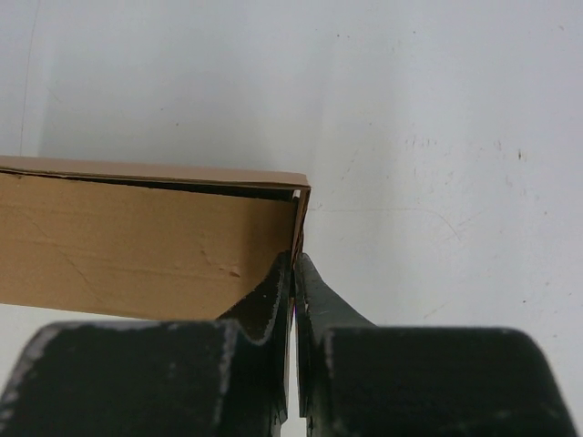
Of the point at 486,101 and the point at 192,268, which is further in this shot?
the point at 486,101

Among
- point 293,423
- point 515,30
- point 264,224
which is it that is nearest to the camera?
point 264,224

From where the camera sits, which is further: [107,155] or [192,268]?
[107,155]

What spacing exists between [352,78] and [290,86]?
0.201 ft

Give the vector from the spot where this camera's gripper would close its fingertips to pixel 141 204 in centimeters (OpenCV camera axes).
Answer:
(-6.7, -2.4, 0.7)

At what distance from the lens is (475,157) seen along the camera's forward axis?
34.0 centimetres

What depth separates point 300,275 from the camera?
0.377 feet

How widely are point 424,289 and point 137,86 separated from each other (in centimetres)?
34.0

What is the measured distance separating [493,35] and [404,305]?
0.28 meters

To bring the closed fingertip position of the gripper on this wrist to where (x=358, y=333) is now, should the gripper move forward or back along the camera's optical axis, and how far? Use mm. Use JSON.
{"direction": "back", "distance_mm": 116}

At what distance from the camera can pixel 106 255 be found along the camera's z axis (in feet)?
0.52

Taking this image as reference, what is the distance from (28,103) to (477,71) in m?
0.45

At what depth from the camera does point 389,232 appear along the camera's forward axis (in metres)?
0.33

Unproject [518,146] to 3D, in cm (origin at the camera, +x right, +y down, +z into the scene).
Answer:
(21.5, -7.3, 34.0)

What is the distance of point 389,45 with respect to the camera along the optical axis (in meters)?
0.35

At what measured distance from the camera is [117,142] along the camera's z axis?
0.34 metres

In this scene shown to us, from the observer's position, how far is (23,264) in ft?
0.52

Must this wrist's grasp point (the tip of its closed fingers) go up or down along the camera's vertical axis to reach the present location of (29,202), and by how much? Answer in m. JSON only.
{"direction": "up", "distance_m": 0.025}

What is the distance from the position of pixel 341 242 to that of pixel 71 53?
1.077 feet

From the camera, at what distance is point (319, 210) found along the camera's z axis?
13.24 inches

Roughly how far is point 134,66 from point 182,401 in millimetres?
394

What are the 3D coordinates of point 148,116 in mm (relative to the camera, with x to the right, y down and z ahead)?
(-145, -102, 347)

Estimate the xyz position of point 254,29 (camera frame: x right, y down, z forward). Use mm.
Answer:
(-41, -192, 354)

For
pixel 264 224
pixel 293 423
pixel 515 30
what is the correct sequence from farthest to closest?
pixel 515 30 → pixel 293 423 → pixel 264 224

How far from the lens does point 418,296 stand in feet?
1.08

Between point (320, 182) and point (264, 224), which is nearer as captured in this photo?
point (264, 224)

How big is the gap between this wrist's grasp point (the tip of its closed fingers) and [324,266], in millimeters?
186
